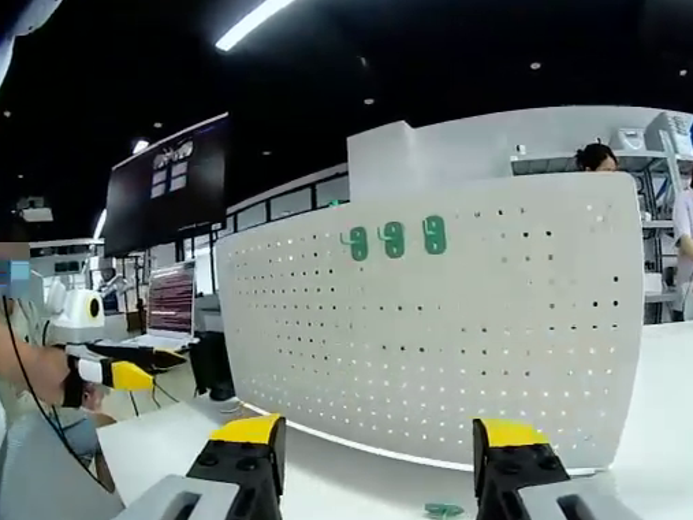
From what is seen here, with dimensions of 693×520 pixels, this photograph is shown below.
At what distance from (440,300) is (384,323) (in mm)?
81

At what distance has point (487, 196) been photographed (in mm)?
286

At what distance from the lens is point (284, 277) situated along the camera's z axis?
0.462 metres

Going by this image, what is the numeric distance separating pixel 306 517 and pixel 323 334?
263 millimetres

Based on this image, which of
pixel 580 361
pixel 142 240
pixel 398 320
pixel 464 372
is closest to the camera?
pixel 580 361

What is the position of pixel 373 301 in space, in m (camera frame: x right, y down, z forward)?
(0.035, 0.054, 0.369)

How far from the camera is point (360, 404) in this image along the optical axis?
38.6cm

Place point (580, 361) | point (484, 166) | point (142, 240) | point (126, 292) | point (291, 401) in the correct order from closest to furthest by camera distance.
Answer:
point (580, 361), point (291, 401), point (142, 240), point (484, 166), point (126, 292)

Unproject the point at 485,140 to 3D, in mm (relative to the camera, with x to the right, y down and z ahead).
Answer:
(1357, -1231, 2483)

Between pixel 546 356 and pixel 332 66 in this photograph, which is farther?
pixel 332 66

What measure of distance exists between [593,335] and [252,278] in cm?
52.9

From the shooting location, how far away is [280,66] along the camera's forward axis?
2.121 meters

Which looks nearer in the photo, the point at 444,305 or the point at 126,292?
the point at 444,305

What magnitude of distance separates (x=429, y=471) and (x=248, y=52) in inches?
109.13

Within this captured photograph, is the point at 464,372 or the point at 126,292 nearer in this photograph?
the point at 464,372

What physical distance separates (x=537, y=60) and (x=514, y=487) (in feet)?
9.282

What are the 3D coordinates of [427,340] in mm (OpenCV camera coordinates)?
(96, 95, 328)

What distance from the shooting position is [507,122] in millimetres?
2338

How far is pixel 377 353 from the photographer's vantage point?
367 mm

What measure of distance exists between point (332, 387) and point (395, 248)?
23.4 centimetres

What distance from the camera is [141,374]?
0.208 m

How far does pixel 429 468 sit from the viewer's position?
312 mm

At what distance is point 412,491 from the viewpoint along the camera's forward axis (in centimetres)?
26.9
